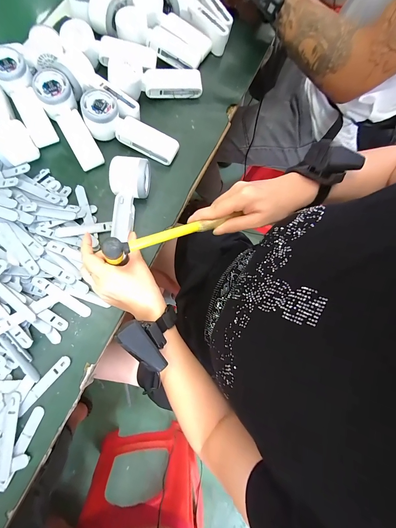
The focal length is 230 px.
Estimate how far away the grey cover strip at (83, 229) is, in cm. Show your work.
Edge pixels: (54, 233), (111, 226)
Actual size ≈ 9.0 cm
Size in the image = sqrt((111 - 54)^2 + (233 - 226)^2) = 57 px
Distance = focal length * actual size / size in the image = 230 * 9.0 / 57 = 36.3 cm
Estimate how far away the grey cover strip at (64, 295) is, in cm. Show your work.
Edge pixels: (33, 278), (89, 315)
Actual size ≈ 9.9 cm
Size in the image = sqrt((89 - 33)^2 + (315 - 278)^2) = 67 px
Distance = focal length * actual size / size in the image = 230 * 9.9 / 67 = 34.0 cm
